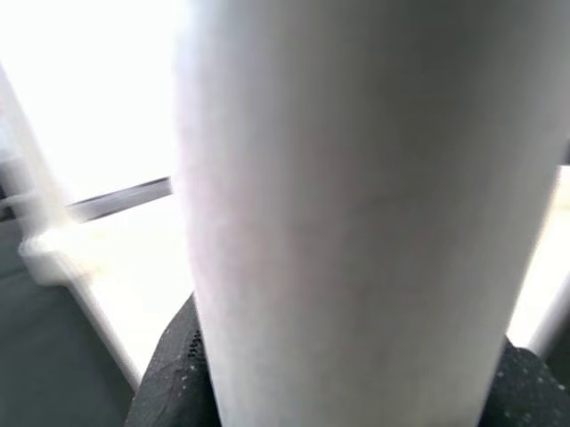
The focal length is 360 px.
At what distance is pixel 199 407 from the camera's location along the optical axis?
61 millimetres

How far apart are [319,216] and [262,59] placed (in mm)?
20

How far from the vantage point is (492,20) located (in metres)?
0.037

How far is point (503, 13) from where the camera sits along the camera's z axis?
0.037 m

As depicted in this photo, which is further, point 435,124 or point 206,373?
point 206,373

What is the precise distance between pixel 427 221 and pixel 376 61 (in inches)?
0.80

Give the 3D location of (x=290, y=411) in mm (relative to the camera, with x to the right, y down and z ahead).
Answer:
(1, 34, 61)

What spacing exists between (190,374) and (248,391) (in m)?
0.011

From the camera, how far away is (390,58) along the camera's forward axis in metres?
0.038

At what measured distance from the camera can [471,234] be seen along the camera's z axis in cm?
4.7

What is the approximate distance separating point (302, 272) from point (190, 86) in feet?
0.094

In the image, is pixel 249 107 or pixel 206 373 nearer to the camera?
pixel 249 107

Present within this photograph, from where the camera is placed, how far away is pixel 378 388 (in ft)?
0.187

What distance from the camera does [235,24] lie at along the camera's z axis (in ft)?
0.131

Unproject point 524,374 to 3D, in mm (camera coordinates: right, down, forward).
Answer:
(42, 29, 64)

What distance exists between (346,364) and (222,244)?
0.026 m

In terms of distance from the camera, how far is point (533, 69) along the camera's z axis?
4.0 centimetres

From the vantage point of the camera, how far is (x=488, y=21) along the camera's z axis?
37 millimetres

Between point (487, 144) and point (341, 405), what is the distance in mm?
45

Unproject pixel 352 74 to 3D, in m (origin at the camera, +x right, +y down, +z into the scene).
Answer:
(0.007, -0.015, 0.039)
